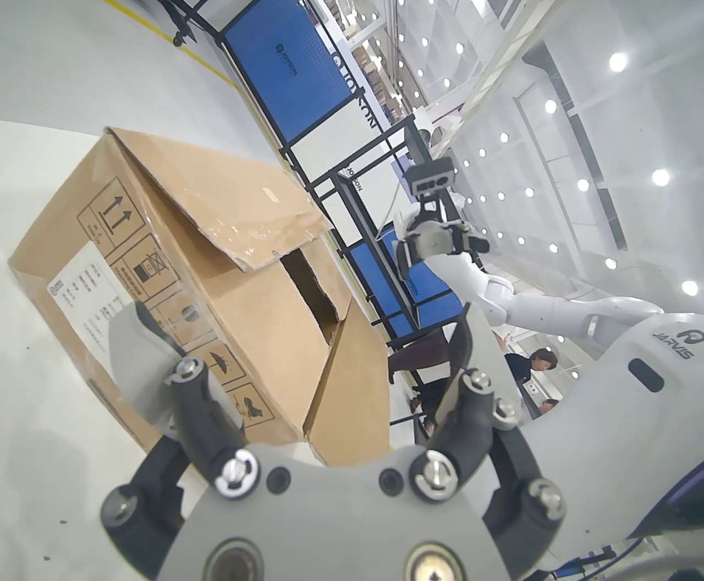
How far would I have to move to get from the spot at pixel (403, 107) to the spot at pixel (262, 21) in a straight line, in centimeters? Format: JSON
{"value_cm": 310.4}
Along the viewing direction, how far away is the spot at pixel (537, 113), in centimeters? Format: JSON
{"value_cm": 443.0}
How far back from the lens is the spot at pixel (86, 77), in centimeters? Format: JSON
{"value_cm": 107.4}
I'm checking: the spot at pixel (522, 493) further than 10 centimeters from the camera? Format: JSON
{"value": false}
